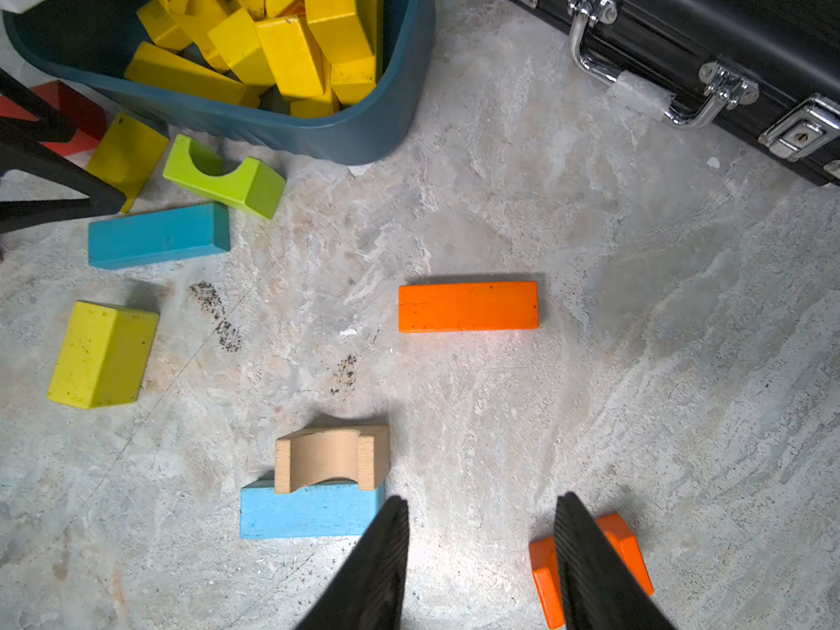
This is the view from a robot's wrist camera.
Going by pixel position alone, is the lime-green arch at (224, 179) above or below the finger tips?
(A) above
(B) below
(A)

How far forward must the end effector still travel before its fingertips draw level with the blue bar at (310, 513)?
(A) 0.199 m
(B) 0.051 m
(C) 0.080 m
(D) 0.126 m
(C)

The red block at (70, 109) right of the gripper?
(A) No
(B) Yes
(A)

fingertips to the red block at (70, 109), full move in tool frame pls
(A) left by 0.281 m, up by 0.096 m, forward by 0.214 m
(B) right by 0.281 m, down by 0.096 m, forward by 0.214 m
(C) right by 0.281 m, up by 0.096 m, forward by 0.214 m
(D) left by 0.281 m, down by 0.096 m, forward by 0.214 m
(A)

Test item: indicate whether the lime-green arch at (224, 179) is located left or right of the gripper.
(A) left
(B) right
(A)

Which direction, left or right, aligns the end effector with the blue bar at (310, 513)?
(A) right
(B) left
(B)

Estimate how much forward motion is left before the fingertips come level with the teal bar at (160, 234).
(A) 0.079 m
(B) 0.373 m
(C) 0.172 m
(C)

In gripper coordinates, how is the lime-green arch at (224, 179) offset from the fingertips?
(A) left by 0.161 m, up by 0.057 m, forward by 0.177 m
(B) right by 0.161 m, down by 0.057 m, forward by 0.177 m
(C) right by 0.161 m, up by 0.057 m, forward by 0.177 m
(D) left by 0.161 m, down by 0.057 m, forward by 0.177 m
(A)

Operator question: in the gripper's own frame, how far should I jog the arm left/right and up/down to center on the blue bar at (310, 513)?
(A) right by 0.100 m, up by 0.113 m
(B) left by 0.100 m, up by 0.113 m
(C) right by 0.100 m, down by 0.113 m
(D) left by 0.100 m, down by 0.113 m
(D)

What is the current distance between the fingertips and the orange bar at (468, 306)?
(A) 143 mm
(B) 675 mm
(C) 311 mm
(A)

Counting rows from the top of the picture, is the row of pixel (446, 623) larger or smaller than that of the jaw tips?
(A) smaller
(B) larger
(B)

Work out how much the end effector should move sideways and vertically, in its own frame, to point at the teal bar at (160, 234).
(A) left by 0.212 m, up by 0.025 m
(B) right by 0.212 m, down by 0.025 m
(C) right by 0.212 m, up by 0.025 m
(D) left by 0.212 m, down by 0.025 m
(A)

